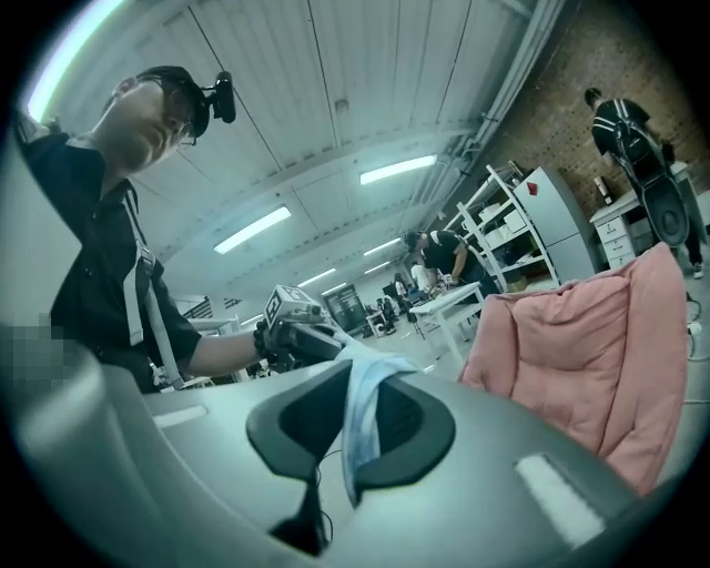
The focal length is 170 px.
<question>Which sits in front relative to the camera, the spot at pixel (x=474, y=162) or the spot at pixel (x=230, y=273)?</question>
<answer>Should be the spot at pixel (x=474, y=162).</answer>
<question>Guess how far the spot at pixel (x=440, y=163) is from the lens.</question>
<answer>That's 2.34 meters.</answer>
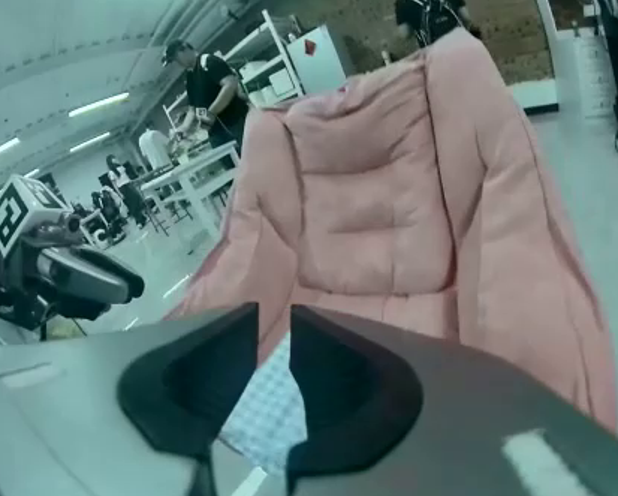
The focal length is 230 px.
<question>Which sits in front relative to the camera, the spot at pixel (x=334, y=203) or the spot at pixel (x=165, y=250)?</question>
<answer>Should be the spot at pixel (x=334, y=203).</answer>
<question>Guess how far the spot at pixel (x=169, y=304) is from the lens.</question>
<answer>That's 1.46 meters.</answer>
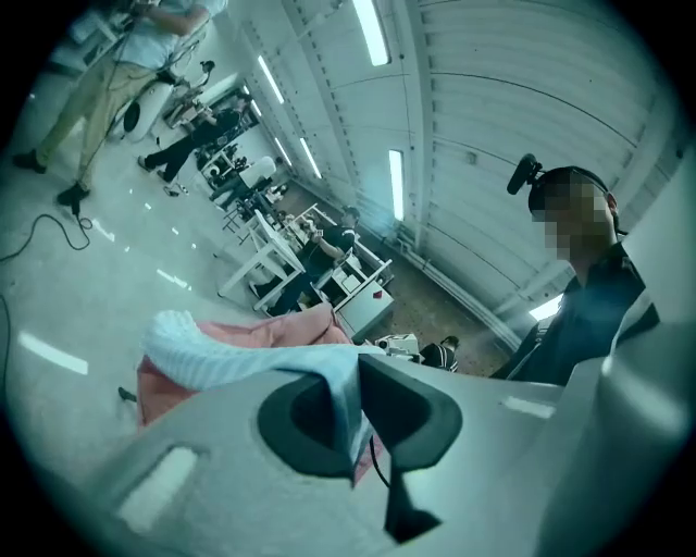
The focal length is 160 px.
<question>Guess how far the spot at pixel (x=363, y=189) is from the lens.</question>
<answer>That's 3.68 meters.</answer>
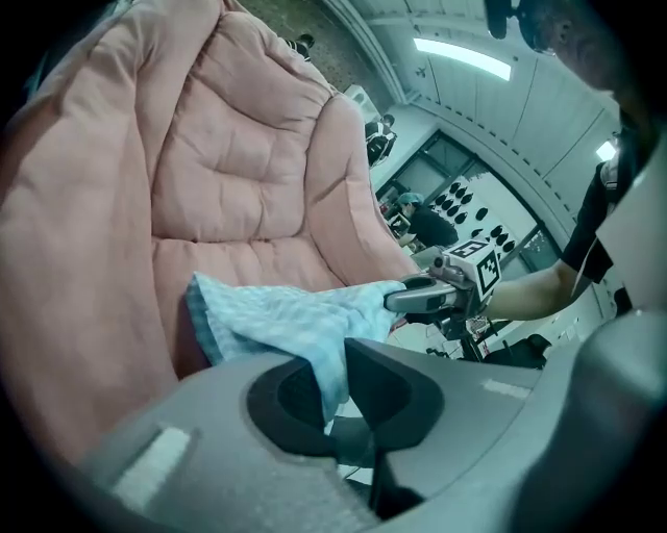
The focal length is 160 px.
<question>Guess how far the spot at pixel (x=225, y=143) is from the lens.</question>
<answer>That's 0.22 meters.</answer>
